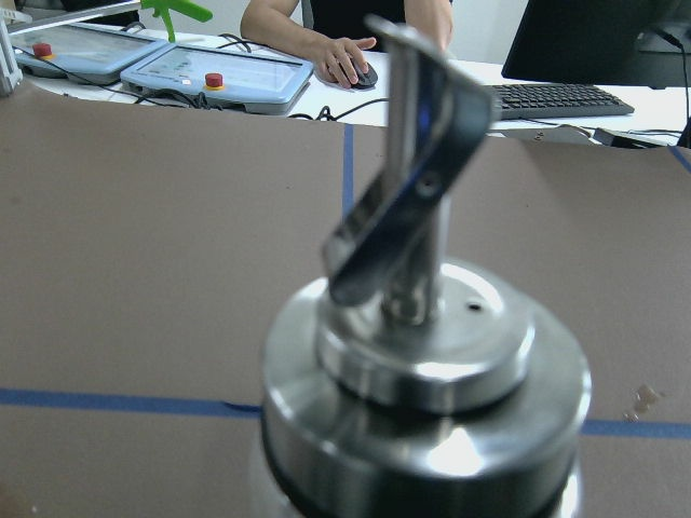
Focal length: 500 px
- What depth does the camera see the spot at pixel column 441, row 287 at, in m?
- 0.148 metres
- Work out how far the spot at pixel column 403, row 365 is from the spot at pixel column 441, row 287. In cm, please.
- 2.8 centimetres
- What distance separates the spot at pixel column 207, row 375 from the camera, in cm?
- 29.0 centimetres
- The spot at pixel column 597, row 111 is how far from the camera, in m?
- 0.985 metres
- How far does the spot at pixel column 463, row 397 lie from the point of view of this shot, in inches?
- 5.2 inches
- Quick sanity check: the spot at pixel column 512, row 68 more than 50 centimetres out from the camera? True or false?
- true
